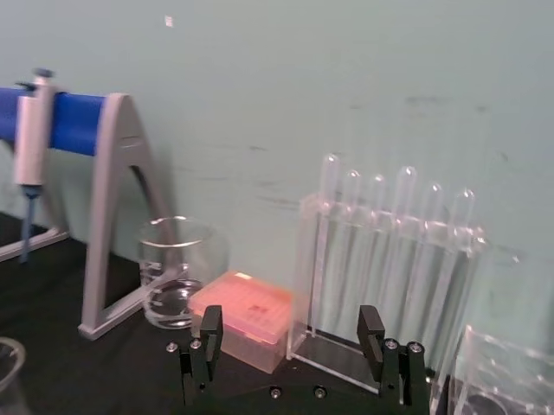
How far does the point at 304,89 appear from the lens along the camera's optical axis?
1.178ft

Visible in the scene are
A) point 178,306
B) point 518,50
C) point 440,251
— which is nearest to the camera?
point 518,50

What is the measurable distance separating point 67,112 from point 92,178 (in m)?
0.20

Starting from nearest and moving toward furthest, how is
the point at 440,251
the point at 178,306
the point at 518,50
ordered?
1. the point at 518,50
2. the point at 440,251
3. the point at 178,306

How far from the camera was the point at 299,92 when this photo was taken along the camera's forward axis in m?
0.36

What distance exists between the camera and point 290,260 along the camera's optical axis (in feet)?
1.41

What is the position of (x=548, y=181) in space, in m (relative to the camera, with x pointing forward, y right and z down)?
(0.282, 0.228, -0.022)

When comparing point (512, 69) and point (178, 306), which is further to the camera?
point (178, 306)

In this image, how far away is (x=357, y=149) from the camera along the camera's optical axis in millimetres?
351

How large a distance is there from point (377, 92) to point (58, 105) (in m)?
0.37

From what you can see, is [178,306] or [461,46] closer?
[461,46]

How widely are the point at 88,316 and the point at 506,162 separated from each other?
460 mm

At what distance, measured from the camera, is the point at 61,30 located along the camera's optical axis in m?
0.51

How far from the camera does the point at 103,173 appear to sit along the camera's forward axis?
0.37 meters

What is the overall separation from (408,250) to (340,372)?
0.15 metres

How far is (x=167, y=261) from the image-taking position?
386mm

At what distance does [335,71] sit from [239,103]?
12.0 centimetres

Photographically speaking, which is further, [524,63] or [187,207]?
[187,207]

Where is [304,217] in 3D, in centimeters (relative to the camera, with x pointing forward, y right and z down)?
(35.7, 3.1, 1.0)

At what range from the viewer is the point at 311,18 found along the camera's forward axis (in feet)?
1.10

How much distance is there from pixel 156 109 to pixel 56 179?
29.6 cm

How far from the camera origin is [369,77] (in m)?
0.33

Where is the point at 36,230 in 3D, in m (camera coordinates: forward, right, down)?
(0.663, -0.467, 0.044)
